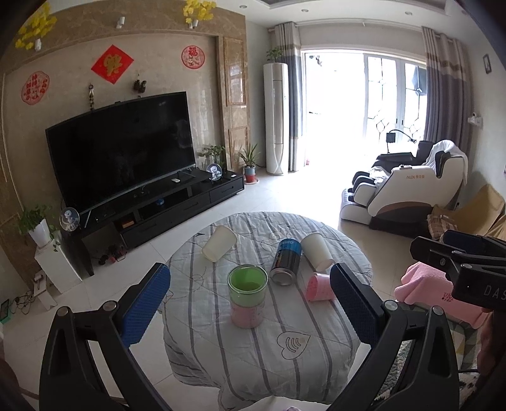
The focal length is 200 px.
[request] If this photo were printed on clear film and viewed from the back, would the pink cup at (318, 290) be on the right or left of the white cup at (224, 239)?
A. left B. right
[reply] A
[request] For someone standing behind the camera and facing the same way, is the pink cup at (318, 290) to their left or right of the white cup at (224, 239)?
A. left B. right
[reply] B
